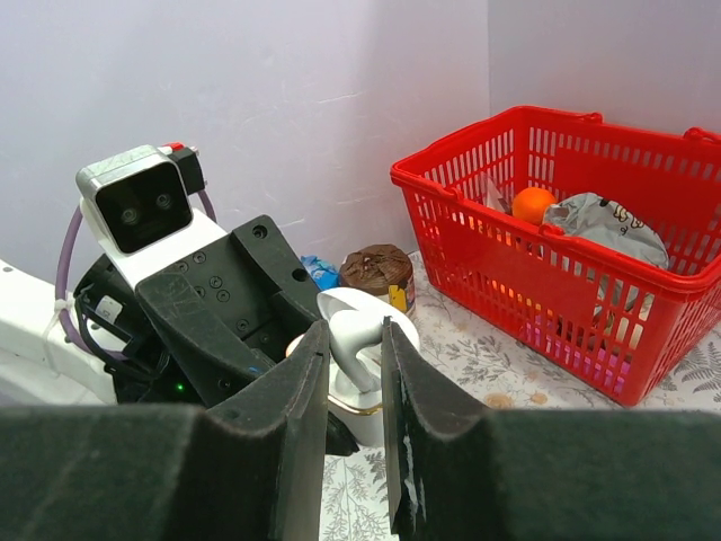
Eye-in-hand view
how far pixel (514, 43) from pixel (350, 338)
[1] 56.8 cm
[2] 83.3 cm
[2]
Compute the norm of the vector from pixel (320, 34) to pixel (225, 337).
[1] 96.2 cm
[2] 42.1 cm
[3] 145.4 cm
[4] 63.7 cm
[4]
Pixel (45, 326) closer than 10 cm to the lens?
[1] No
[2] Yes
[1]
is pixel (225, 337) nearer to camera compared to pixel (350, 338)
[1] No
[2] Yes
[1]
If I'm looking through this camera, how far away is pixel (320, 34)?
[1] 300.4 cm
[2] 183.7 cm
[3] 112.3 cm
[4] 68.6 cm
[4]
